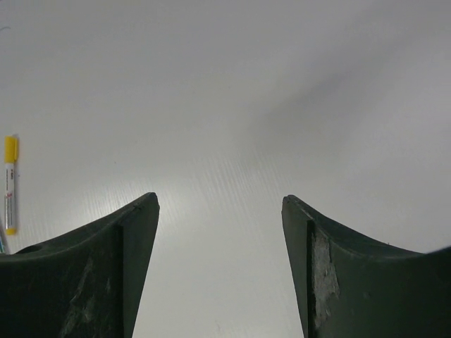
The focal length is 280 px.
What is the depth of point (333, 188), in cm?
30.0
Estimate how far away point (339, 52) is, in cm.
33.5
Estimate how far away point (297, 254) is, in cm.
11.1
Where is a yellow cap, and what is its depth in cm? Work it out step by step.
Pixel: (11, 142)
Edges: (11, 136), (11, 163)
Span in pixels = 163 - 136 = 27 px
Physical span ≈ 3.9 cm
Distance = focal length · physical span / span in pixels = 280 · 3.9 / 27 = 40.4 cm
